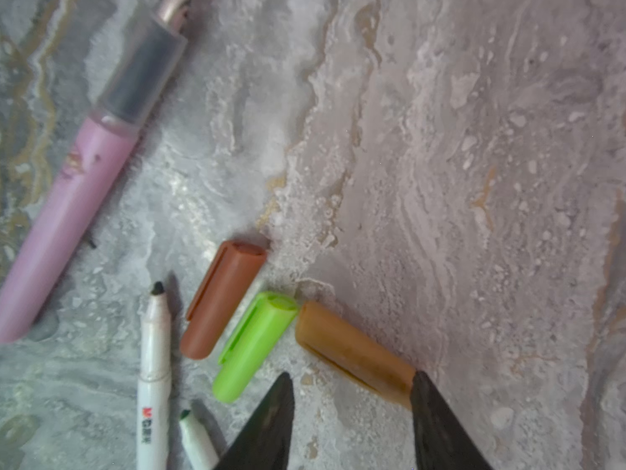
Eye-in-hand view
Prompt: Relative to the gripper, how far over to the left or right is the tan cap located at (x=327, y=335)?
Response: Left by 0.8 cm.

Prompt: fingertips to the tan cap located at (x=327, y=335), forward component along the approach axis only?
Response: 0.8 cm.

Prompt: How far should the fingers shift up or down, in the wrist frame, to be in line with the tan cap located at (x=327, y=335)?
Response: Up by 1.5 cm.

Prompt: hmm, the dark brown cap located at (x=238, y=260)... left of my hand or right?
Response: Left.

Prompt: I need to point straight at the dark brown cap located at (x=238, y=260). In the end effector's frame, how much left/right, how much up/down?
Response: Left by 3.5 cm / up by 4.1 cm.

